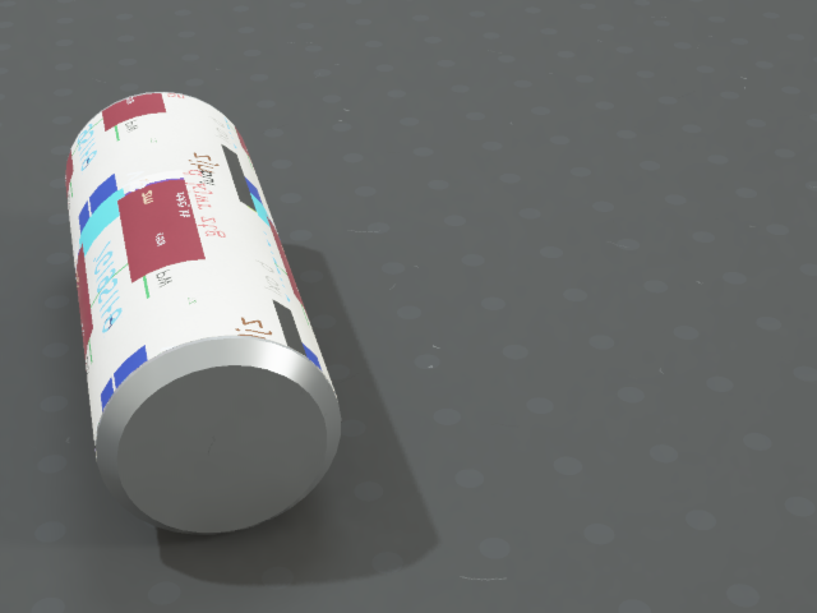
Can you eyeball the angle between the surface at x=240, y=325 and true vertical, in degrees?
77 deg
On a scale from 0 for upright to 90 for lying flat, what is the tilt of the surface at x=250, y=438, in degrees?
0 deg
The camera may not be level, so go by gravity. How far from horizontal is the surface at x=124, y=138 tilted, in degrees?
20 deg
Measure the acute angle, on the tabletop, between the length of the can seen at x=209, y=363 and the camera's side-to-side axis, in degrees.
75 deg
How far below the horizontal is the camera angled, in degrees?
33 deg
